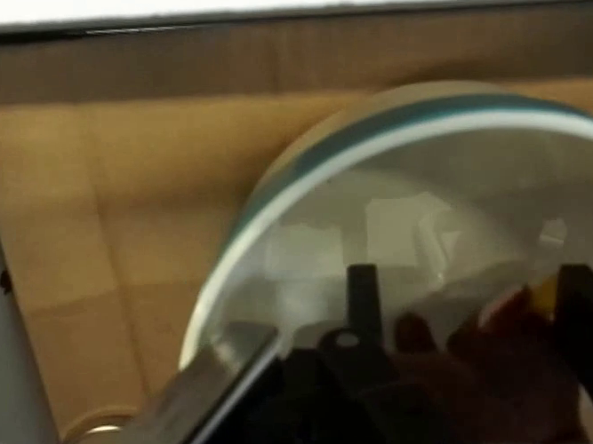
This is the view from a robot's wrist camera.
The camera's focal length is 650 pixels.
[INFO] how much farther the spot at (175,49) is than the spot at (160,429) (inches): 2.8
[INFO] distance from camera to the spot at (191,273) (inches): 7.7
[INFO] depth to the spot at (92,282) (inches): 7.8
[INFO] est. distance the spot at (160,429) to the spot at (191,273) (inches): 3.8
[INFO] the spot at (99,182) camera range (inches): 7.3
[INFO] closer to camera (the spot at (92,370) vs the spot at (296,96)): spot at (296,96)
